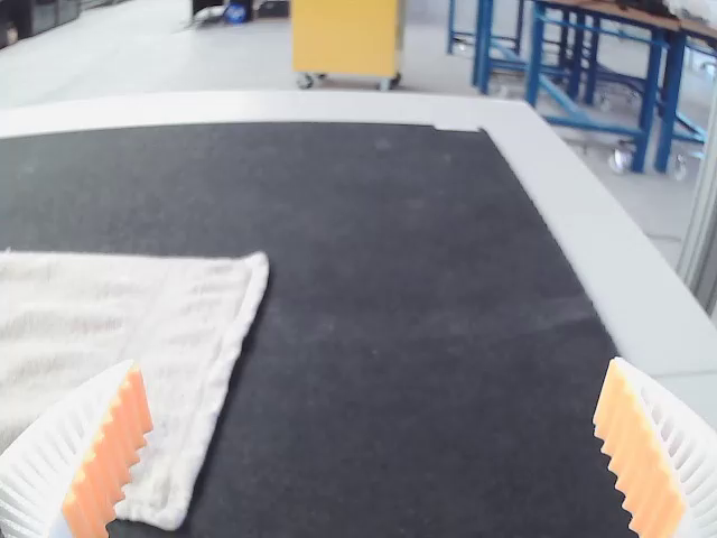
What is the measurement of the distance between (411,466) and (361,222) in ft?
1.00

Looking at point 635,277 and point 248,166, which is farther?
point 248,166

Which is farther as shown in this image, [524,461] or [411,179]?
[411,179]

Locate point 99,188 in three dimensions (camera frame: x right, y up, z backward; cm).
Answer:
(-31.1, 10.9, -65.0)

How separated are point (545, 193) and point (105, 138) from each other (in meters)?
0.61

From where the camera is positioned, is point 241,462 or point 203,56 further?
point 203,56

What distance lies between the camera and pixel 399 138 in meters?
0.82

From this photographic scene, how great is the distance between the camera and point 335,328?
44.3 centimetres

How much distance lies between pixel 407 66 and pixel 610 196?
389.1 cm

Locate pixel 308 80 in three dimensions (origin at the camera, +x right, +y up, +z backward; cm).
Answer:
(-35.9, 124.7, -362.2)

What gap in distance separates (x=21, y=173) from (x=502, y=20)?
5.69 meters

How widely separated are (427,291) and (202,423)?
216 mm

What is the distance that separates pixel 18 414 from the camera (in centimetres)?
33.5

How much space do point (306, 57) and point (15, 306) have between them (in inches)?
133.16

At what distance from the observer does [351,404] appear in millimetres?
376

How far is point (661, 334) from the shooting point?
45.2cm

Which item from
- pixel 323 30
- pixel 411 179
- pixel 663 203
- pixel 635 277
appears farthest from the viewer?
pixel 323 30

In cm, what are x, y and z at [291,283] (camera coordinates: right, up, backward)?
(-6.0, -0.1, -49.4)

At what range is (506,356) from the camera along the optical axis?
1.385ft

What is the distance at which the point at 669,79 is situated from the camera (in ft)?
9.04

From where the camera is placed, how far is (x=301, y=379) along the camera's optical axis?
0.39 m

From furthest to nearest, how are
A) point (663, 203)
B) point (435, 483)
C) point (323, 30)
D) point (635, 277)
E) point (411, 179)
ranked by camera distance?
point (323, 30), point (663, 203), point (411, 179), point (635, 277), point (435, 483)

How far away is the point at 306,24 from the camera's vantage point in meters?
3.41
